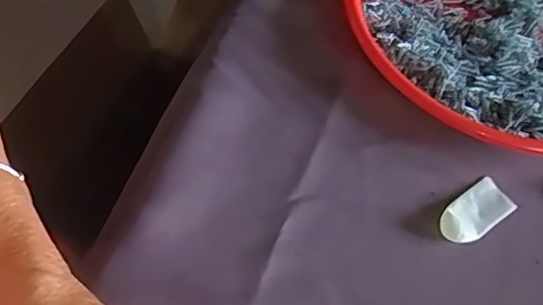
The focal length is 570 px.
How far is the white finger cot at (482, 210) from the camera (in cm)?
35.4
